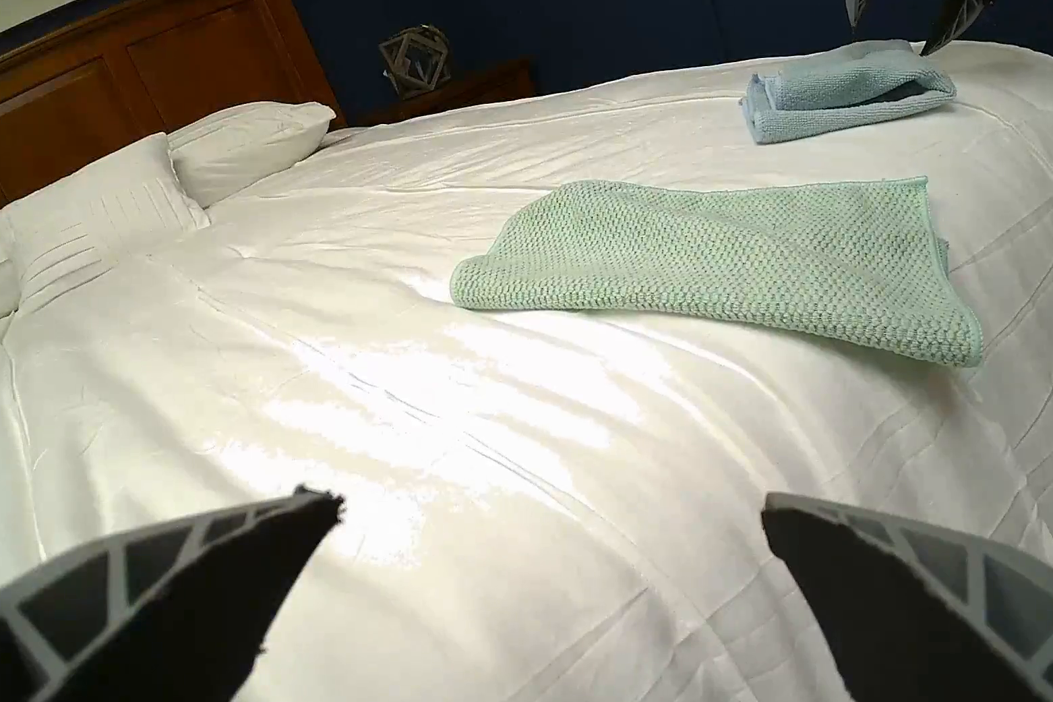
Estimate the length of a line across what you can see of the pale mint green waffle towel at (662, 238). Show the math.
True size ≈ 26.7 cm
Opposite edges: (508, 221), (946, 272)
Size in pixels = √((946 - 508)² + (272 - 221)²) = 441 px
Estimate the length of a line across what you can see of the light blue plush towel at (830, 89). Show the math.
True size ≈ 14.9 cm
Opposite edges: (742, 108), (935, 68)
Size in pixels = √((935 - 742)² + (108 - 68)²) = 197 px
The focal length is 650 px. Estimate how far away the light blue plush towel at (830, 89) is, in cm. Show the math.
Distance = focal length × true size / size in pixels = 650 × 14.9 / 197 = 49.2 cm
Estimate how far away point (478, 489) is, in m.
0.258
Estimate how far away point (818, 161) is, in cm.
42.5
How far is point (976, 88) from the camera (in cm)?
48.5
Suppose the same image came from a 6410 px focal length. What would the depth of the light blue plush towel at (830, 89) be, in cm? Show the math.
Distance = focal length × true size / size in pixels = 6410 × 14.9 / 197 = 484.8 cm
